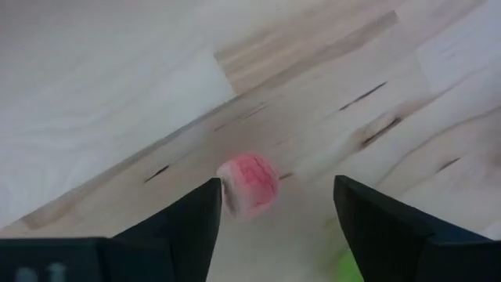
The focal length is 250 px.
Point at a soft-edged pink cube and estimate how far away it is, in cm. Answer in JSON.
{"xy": [246, 173], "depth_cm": 10.8}
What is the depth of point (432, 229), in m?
0.061
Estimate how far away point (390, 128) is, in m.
0.127
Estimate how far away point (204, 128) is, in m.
0.118
